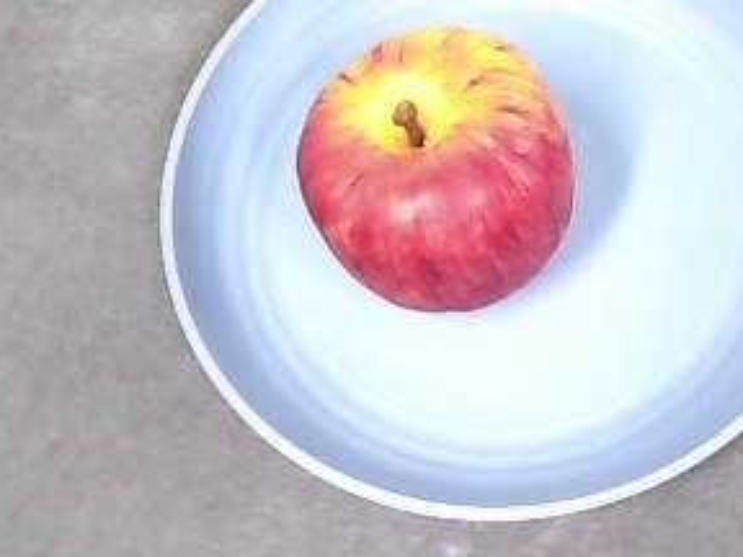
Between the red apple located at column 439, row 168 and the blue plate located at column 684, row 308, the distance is 9.5cm.
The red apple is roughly 6.8cm across.
